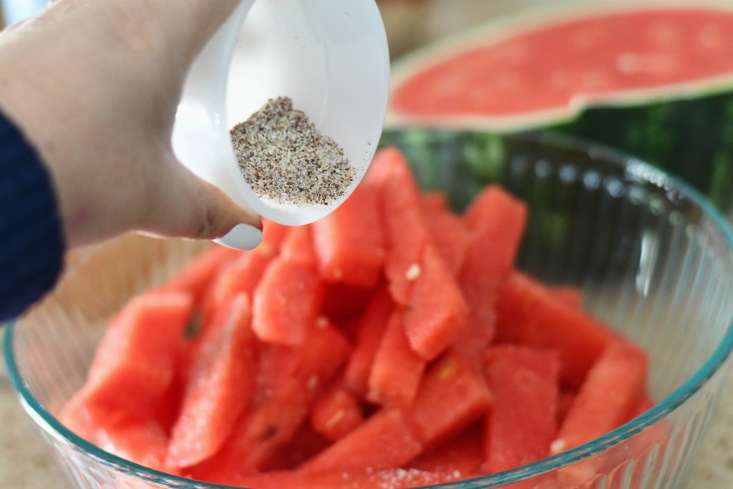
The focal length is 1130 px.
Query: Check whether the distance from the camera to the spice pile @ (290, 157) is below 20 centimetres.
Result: No.
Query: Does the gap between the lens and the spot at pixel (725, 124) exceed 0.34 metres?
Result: Yes.
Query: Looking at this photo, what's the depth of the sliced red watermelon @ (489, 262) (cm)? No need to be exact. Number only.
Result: 44
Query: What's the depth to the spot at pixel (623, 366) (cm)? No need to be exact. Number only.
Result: 41
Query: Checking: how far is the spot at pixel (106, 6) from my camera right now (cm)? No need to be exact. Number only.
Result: 28
